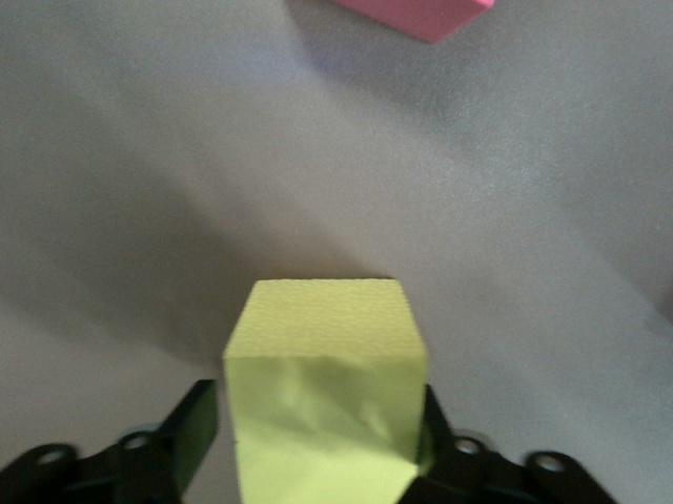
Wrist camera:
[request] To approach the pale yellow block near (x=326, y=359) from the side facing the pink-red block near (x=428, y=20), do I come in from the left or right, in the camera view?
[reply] right
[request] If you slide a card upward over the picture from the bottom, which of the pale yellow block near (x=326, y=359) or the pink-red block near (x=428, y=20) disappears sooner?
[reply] the pale yellow block
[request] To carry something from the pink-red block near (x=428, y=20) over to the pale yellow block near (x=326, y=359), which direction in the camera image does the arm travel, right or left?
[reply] left
